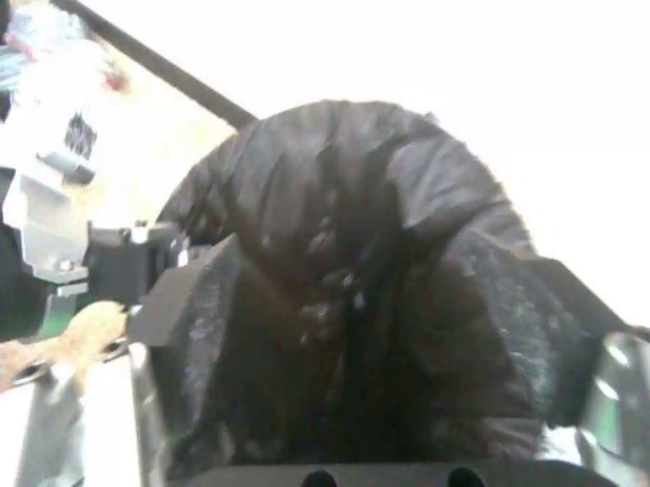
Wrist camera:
The point at column 155, row 181 is more remote from the camera than the point at column 481, row 109 by 25.8 cm.
The point at column 129, row 185 is more remote from the camera than the point at column 565, row 185 by 25.8 cm.
The point at column 298, row 84 is more remote from the camera than the point at column 612, row 199 by 19.6 cm.
Seen from the camera, the point at column 525, row 184 lies at a depth of 42.8 cm.
The point at column 155, row 181 and the point at column 481, row 109 are 60.2 cm apart.
